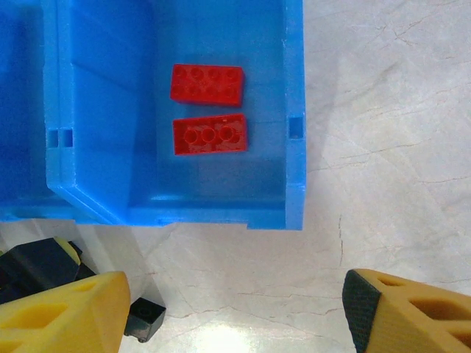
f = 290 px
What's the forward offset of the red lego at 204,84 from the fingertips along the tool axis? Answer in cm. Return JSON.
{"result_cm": 19.8}
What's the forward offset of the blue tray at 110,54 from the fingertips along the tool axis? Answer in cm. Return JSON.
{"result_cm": 16.8}
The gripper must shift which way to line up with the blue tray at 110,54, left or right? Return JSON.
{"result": "left"}
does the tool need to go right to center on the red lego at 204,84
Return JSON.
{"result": false}
